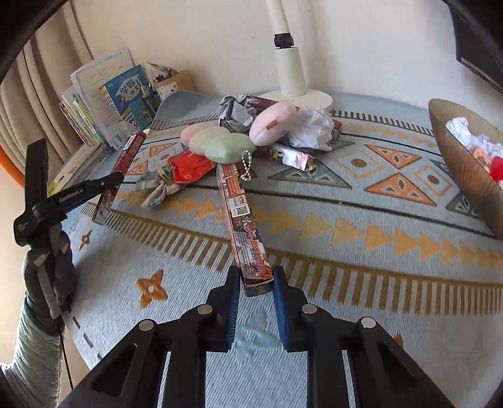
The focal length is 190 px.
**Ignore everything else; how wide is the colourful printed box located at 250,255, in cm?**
2.0 cm

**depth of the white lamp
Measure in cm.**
29.7 cm

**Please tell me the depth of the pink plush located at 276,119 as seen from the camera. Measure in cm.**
15.4 cm

